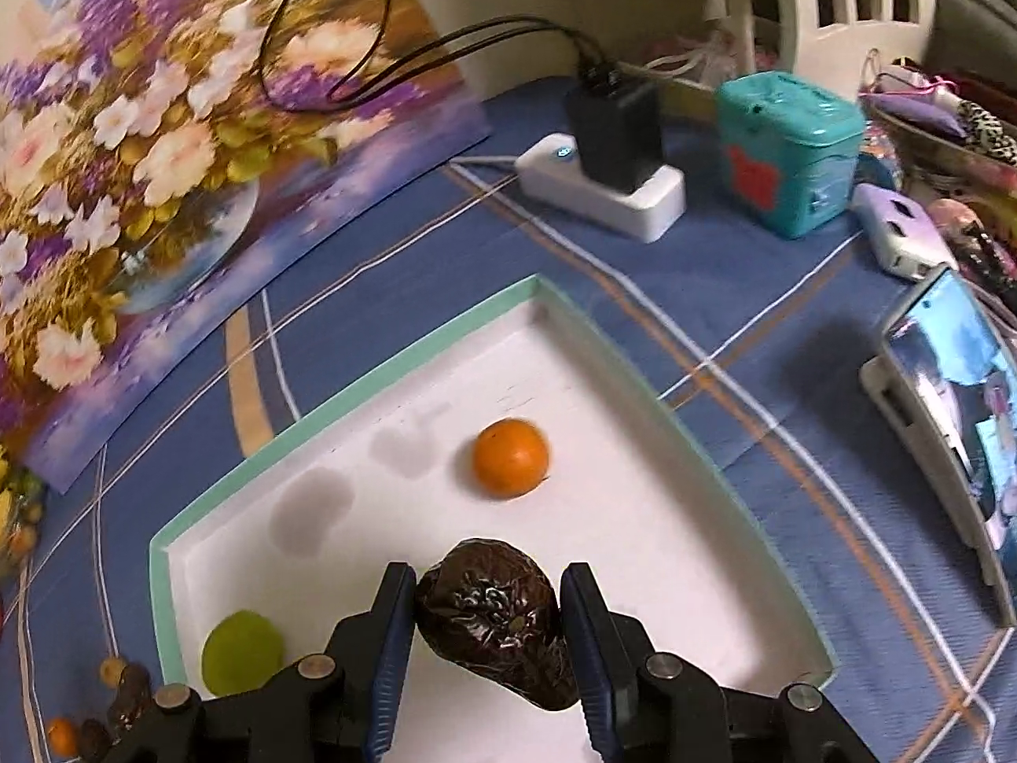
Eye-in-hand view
Would a camera move just long enough to touch the power strip be too short to touch the dark wrinkled fruit at (500,621)?
No
Is `depth(the dark wrinkled fruit at (500,621)) - depth(the power strip)` positive or negative?
Negative
